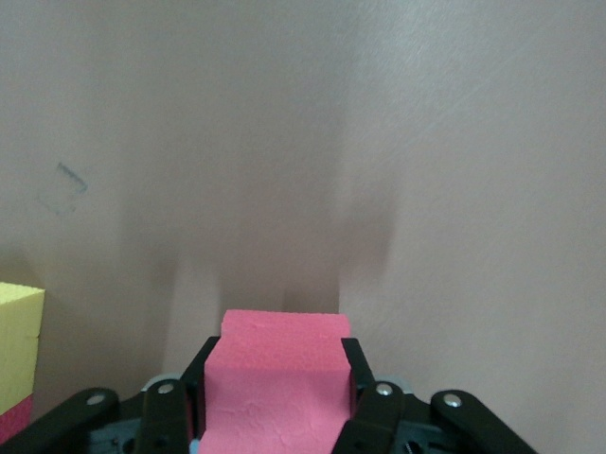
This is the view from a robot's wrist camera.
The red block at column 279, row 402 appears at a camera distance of 5 in.
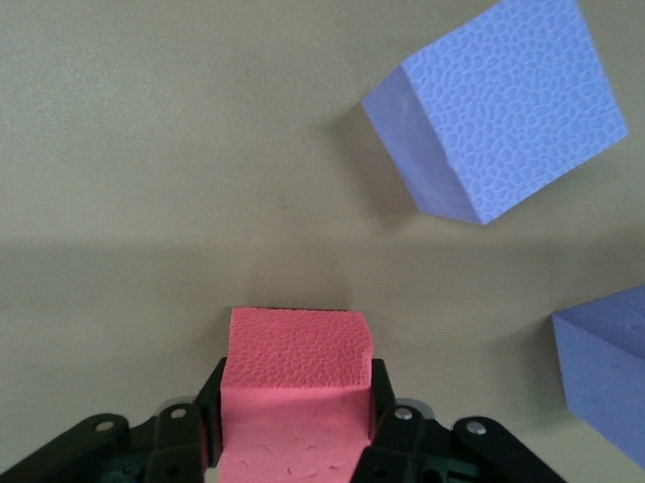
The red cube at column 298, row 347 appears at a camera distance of 6 in.
